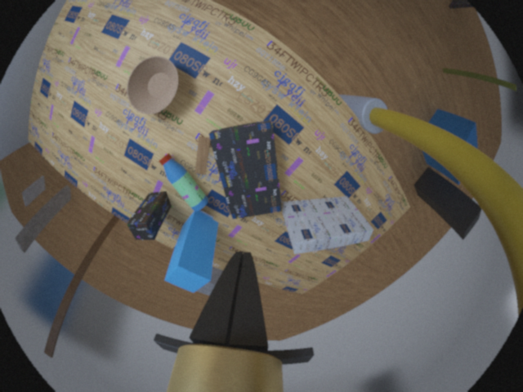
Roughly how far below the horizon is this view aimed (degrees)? 58
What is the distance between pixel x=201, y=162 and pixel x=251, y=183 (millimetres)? 124
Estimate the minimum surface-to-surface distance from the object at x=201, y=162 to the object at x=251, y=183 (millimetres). 6
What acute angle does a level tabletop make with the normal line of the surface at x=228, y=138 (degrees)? 90
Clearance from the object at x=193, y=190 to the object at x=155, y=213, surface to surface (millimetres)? 47
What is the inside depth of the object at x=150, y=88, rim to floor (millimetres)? 38
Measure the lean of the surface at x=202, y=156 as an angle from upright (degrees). 90
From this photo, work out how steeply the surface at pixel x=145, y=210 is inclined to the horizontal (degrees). 90
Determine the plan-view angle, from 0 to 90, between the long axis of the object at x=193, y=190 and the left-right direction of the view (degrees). 63
